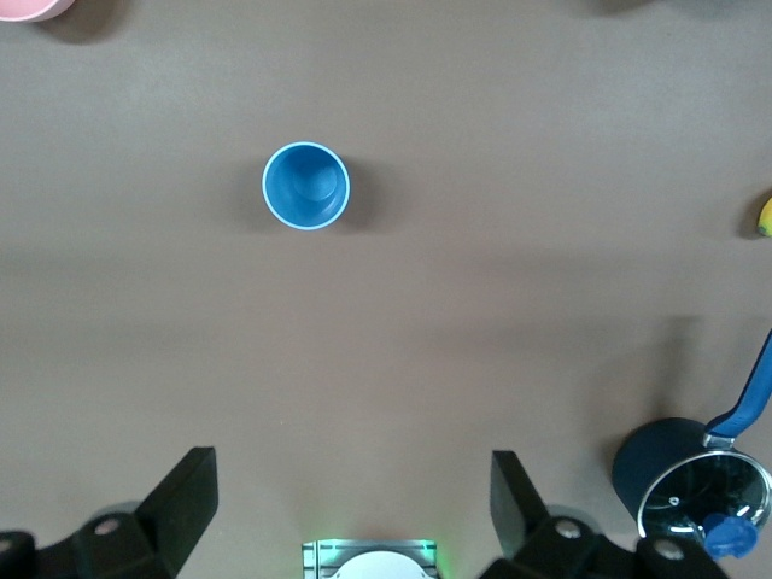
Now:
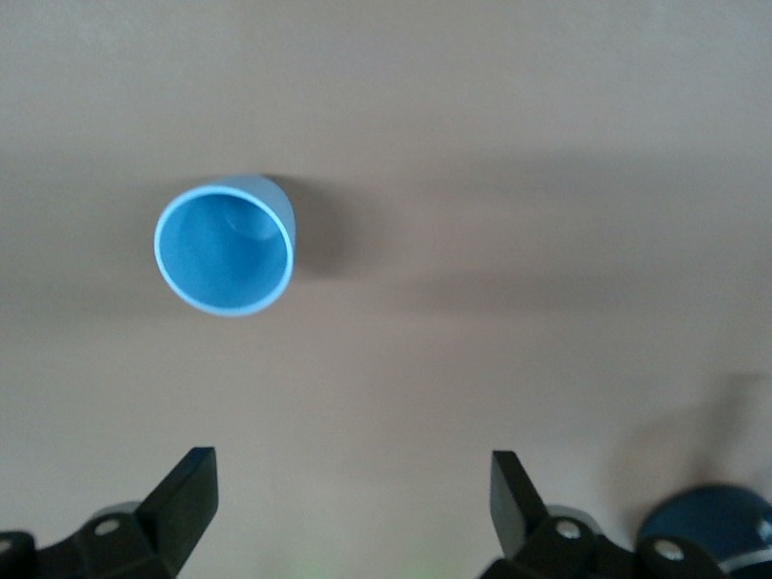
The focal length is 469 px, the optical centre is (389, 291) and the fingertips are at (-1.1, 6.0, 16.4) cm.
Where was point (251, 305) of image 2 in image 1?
[315, 226]
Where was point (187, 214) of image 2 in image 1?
[279, 165]
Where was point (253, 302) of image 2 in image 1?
[317, 224]
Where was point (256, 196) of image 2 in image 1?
[330, 149]
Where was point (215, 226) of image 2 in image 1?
[289, 185]
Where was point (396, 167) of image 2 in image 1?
[417, 150]
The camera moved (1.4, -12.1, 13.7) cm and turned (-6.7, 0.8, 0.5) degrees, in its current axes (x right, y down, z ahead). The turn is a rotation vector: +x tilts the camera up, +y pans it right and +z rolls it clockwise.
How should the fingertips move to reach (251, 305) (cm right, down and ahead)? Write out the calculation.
Match in image 1: (315, 226)
Lens distortion: small
Without the rotation = (315, 226) rotated by (6.7, -0.8, -0.5) degrees = (306, 169)
Disparity in y = 169 − 305 = -136 px
Pixels from centre = 169 − 291 = -122 px
Depth = (focal length × move down − pixels from centre × move ahead) ÷ disparity = (469 × (-12.1) − (-122) × 13.7) ÷ (-136) = (-5674.9 − (-1671.4)) ÷ (-136) = -4003.5 ÷ (-136) = 29.4 cm
Right of the camera = (x − centre x) × depth ÷ focal length = (251 − 389) × 29.4 ÷ 469 = -8.7 cm
Down from the camera = (y − centre y) × depth ÷ focal length = (305 − 291) × 29.4 ÷ 469 = 0.9 cm
From the fingertips = (right, down, depth) − fingertips = (-8.7, 0.9, 29.4) − (-1.1, 6.0, 16.4) = (-7.6, -5.1, 13.0) cm
Between the fingers? no
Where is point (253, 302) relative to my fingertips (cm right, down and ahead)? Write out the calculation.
Match in image 1: (317, 224)
Lens distortion: small
Without the rotation = (317, 224) rotated by (6.7, -0.8, -0.5) degrees = (308, 167)
Disparity in y = 167 − 302 = -135 px
Pixels from centre = 167 − 291 = -124 px
Depth = (focal length × move down − pixels from centre × move ahead) ÷ disparity = (469 × (-12.1) − (-124) × 13.7) ÷ (-135) = (-5674.9 − (-1698.8)) ÷ (-135) = -3976.1 ÷ (-135) = 29.5 cm
Right of the camera = (x − centre x) × depth ÷ focal length = (253 − 389) × 29.5 ÷ 469 = -8.6 cm
Down from the camera = (y − centre y) × depth ÷ focal length = (302 − 291) × 29.5 ÷ 469 = 0.7 cm
From the fingertips = (right, down, depth) − fingertips = (-8.6, 0.7, 29.5) − (-1.1, 6.0, 16.4) = (-7.5, -5.3, 13.1) cm
Between the fingers? no
